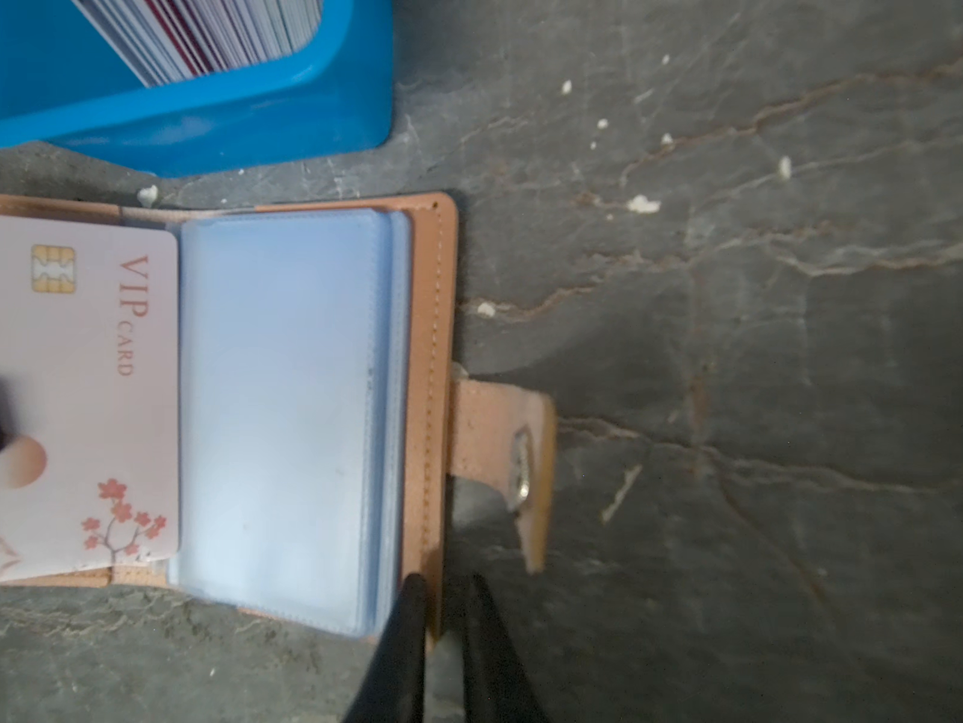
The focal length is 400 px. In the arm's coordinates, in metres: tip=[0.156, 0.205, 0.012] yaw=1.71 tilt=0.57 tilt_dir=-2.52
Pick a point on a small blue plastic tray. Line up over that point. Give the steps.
Small blue plastic tray: at (50, 86)
Going straight down, the gripper lands at: (456, 584)
Gap right in the picture ≈ -0.093 m
Gap up in the picture ≈ 0.113 m
Picture right, in the arm's axes = (cos(yaw), sin(yaw)) = (cos(1.71), sin(1.71)) = (-0.139, 0.990)
Picture up, in the arm's axes = (-sin(yaw), cos(yaw)) = (-0.990, -0.139)
Move = gap right × picture right + gap up × picture up = -0.093 × (-0.139, 0.990) + 0.113 × (-0.990, -0.139) = (-0.099, -0.108) m
New position = tip + move = (0.156, 0.205) + (-0.099, -0.108) = (0.057, 0.097) m
Length of the move = √((-0.099)² + (-0.108)²) = 0.147 m
Lined up before moving (within 0.02 m)? 0.147 ≥ 0.02, so no
